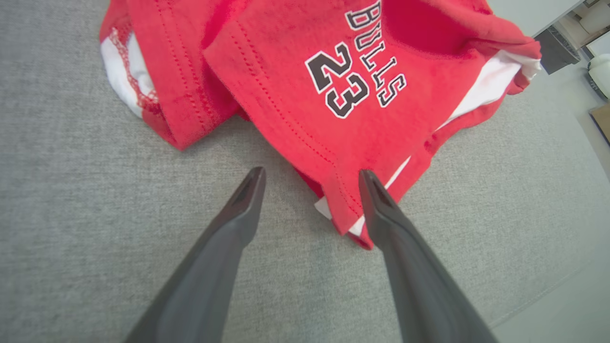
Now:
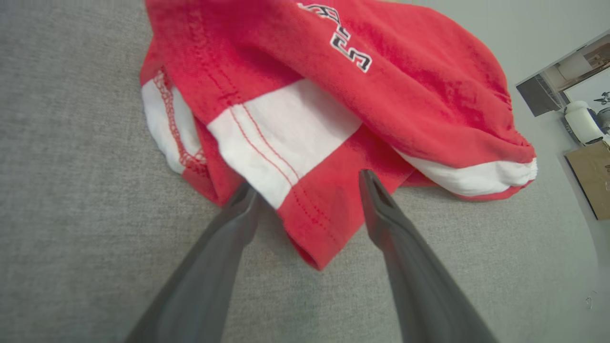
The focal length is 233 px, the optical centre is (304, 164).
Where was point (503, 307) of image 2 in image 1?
[498, 249]
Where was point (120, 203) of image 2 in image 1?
[84, 146]
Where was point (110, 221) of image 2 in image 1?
[76, 161]
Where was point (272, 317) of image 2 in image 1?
hidden
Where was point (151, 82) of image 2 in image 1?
[108, 39]
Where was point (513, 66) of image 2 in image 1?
[523, 20]
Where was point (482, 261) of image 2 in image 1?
[470, 202]
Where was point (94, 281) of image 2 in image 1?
[64, 211]
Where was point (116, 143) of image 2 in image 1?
[79, 96]
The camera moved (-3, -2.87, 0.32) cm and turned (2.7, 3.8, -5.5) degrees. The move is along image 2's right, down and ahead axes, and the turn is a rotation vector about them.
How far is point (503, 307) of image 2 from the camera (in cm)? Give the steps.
Match in image 1: (498, 249)
Lens distortion: too large to triangulate
Depth by eye ≈ 19.0 cm
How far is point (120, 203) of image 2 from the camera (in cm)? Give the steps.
Match in image 1: (84, 146)
Lens distortion: too large to triangulate
Depth by eye ≈ 9.1 cm
